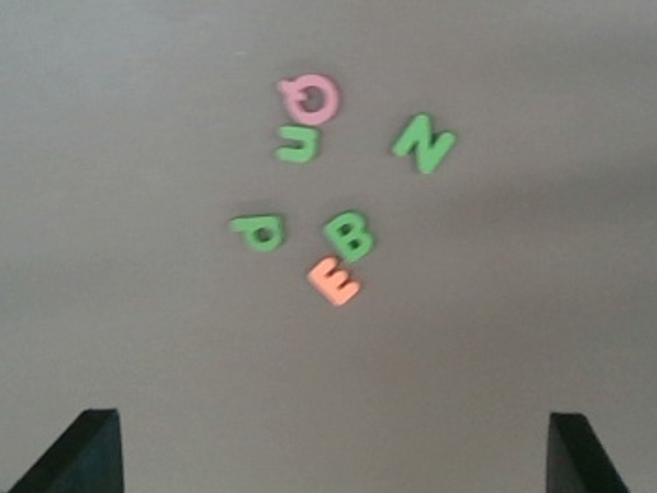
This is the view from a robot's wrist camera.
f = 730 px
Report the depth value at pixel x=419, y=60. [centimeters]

45.8

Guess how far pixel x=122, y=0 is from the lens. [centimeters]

46.0

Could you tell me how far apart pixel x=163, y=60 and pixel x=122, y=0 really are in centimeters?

4.5

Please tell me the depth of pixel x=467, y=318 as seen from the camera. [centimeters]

50.8

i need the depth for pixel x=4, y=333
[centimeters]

53.4

